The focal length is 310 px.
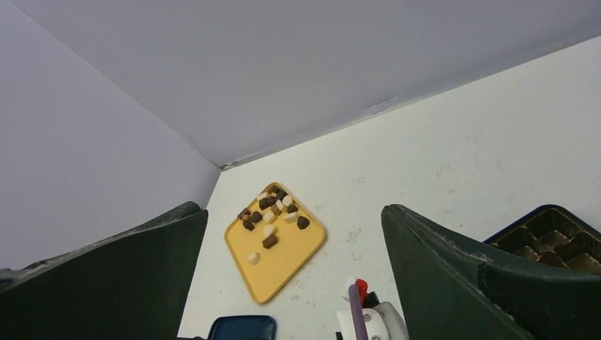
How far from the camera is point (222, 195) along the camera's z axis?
105.8 centimetres

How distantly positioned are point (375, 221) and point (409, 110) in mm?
315

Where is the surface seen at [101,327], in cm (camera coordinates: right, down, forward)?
(-4.7, 3.8, 7.2)

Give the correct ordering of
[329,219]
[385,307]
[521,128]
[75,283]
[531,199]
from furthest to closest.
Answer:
[329,219]
[521,128]
[531,199]
[385,307]
[75,283]

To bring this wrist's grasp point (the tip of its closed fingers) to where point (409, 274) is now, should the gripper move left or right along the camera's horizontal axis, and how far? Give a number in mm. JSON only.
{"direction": "right", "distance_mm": 45}

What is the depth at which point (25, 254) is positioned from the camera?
693mm

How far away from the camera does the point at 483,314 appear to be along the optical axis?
70mm

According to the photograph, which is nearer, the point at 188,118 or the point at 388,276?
the point at 388,276

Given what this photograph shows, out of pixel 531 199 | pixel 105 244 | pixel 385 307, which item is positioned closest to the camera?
pixel 105 244

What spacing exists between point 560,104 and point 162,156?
1.05 metres

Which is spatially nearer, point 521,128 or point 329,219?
point 521,128

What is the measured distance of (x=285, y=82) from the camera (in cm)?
84.5

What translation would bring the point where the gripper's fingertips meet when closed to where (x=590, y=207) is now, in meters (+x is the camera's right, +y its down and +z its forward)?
(0.408, 0.035, 0.273)

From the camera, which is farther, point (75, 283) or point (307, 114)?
point (307, 114)

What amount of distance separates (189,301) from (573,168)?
0.87 m

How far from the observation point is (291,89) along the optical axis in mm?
860

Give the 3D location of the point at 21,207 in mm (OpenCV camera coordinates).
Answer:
(-645, 89, 708)

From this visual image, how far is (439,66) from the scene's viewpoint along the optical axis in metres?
0.72

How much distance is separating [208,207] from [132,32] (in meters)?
0.57

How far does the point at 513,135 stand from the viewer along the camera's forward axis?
0.56 m

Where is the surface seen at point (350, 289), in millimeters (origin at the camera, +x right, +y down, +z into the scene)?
(40, 93, 237)

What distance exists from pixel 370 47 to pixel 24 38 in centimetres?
88.8

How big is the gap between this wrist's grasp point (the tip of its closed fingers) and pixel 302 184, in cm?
68.5

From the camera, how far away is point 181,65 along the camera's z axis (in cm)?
86.2

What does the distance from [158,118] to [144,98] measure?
0.09 meters

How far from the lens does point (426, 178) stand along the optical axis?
24.10 inches

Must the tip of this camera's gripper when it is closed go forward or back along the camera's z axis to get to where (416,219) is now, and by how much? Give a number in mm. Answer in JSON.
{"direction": "back", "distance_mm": 34}
